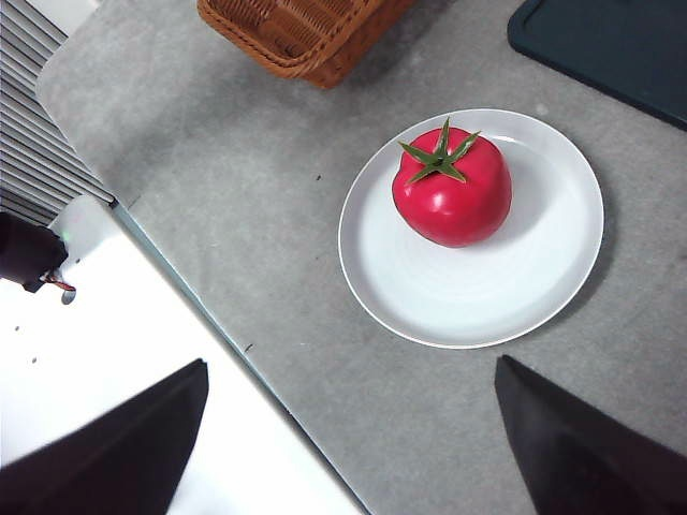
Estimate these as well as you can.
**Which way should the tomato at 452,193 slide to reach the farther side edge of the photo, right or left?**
left

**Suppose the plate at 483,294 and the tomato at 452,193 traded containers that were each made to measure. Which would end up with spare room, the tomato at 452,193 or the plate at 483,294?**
the tomato

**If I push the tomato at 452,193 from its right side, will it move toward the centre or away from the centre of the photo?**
toward the centre

